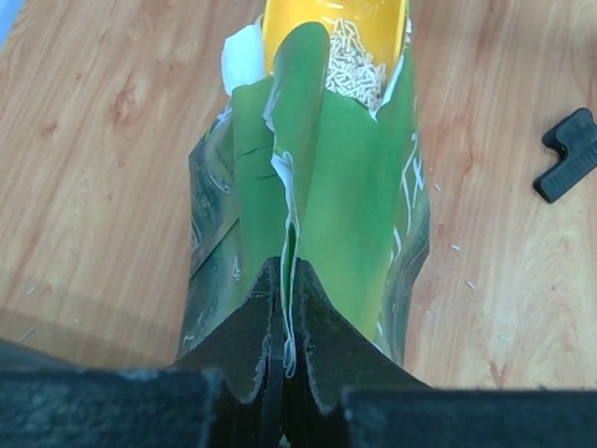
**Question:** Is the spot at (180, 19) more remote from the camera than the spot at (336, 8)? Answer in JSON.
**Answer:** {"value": true}

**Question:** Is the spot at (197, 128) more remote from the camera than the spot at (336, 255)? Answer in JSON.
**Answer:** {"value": true}

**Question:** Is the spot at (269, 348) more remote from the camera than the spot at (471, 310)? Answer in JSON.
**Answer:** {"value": false}

